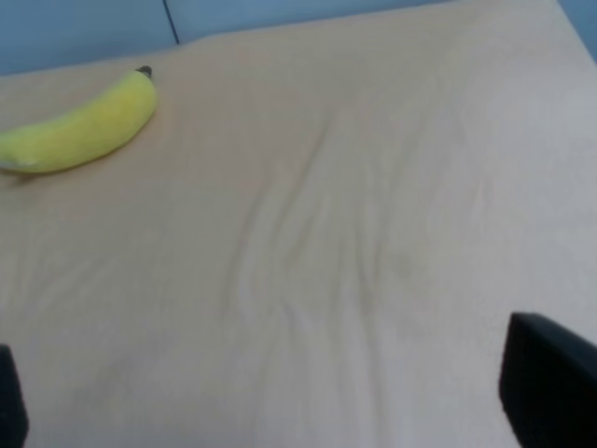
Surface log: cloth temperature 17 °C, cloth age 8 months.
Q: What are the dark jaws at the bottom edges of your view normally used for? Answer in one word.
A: Gripping
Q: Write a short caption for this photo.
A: Banana on a beige cloth-covered surface
Q: depth of the banana at (x=78, y=131)
A: 51 cm
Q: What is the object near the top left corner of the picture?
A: It is a yellow banana, possibly a toy one.
Q: Say the depth of pixel (x=93, y=157).
A: 53 cm
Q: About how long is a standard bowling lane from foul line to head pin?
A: About 18 metres (60 feet)
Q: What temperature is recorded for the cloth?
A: The cloth's recorded temperature is 17 °C.
Q: At what distance from the camera does pixel (x=198, y=105) appear?
A: 58 cm
